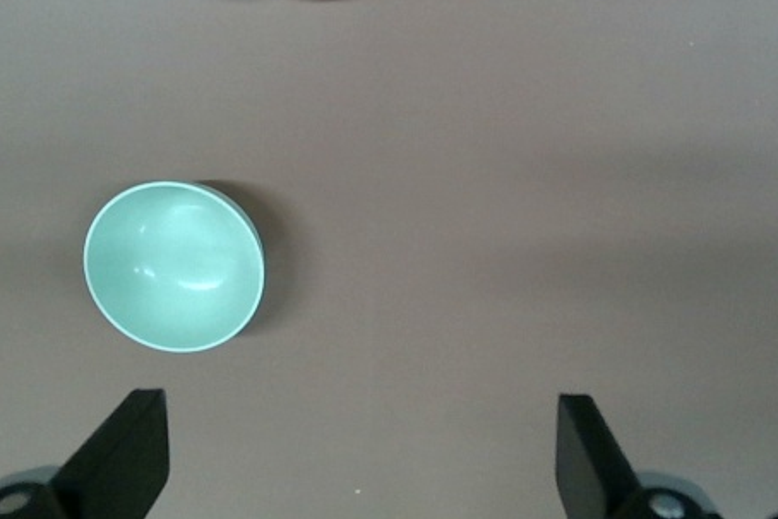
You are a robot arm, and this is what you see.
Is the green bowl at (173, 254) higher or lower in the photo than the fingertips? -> higher
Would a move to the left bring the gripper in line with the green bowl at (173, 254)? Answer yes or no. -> yes
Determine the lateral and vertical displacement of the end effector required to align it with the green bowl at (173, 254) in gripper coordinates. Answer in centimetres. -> left: 18.0 centimetres, down: 5.5 centimetres
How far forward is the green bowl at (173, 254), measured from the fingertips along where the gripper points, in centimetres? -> 37.4 centimetres
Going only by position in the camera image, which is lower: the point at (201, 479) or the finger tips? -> the point at (201, 479)
